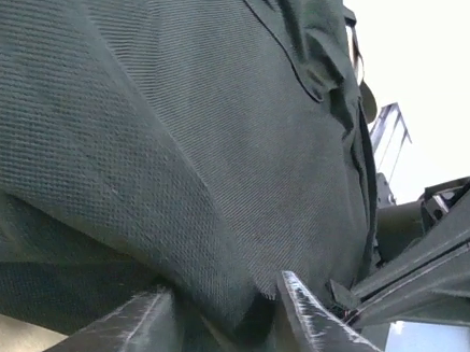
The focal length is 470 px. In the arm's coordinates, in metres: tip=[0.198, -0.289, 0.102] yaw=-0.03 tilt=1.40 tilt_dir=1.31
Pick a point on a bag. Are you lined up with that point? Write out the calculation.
Bag: pixel (84, 98)
Spot straight below the gripper: (230, 279)
Offset right in the picture ≈ -0.068 m
Offset up in the picture ≈ 0.023 m
Picture right, in the arm's axes = (cos(yaw), sin(yaw)) = (cos(-0.03), sin(-0.03)) = (1.000, -0.030)
Picture up, in the arm's axes = (-sin(yaw), cos(yaw)) = (0.030, 1.000)
Move = offset right * picture right + offset up * picture up = -0.068 * (1.000, -0.030) + 0.023 * (0.030, 1.000) = (-0.067, 0.025) m
Goal = tip + move = (0.198, -0.289) + (-0.067, 0.025) = (0.131, -0.264) m
Distance to move = sqrt((-0.067)^2 + 0.025^2) = 0.072 m
Lined up (within 0.02 m)? 0.072 >= 0.02, so no
